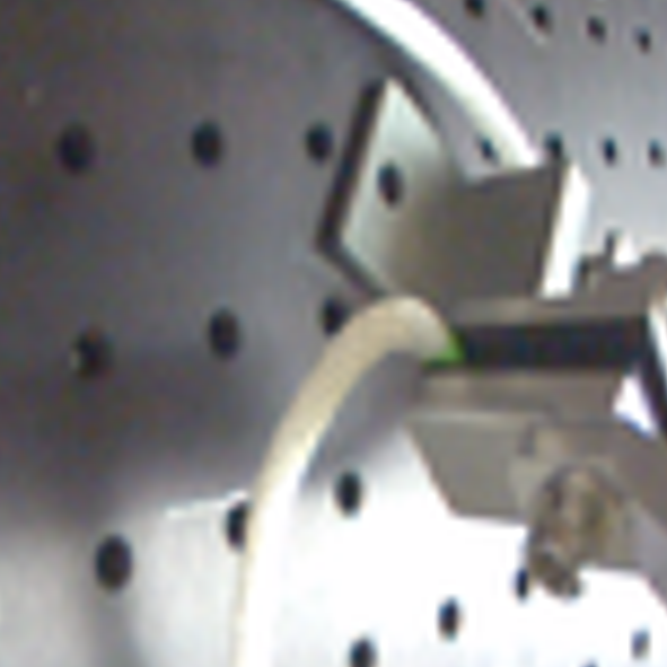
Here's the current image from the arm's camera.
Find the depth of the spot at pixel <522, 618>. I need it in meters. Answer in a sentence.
That's 0.200 m.
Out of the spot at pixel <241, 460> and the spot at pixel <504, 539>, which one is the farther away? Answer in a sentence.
The spot at pixel <504, 539> is farther.
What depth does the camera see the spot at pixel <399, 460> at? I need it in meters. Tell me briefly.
About 0.178 m.
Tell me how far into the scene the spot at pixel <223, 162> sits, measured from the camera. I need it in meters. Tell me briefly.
Approximately 0.156 m.
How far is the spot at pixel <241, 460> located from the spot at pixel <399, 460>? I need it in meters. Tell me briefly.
Close to 0.037 m.
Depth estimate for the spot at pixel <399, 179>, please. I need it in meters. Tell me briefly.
0.179 m or so.
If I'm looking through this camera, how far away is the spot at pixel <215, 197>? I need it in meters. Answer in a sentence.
The spot at pixel <215, 197> sits about 0.155 m away.
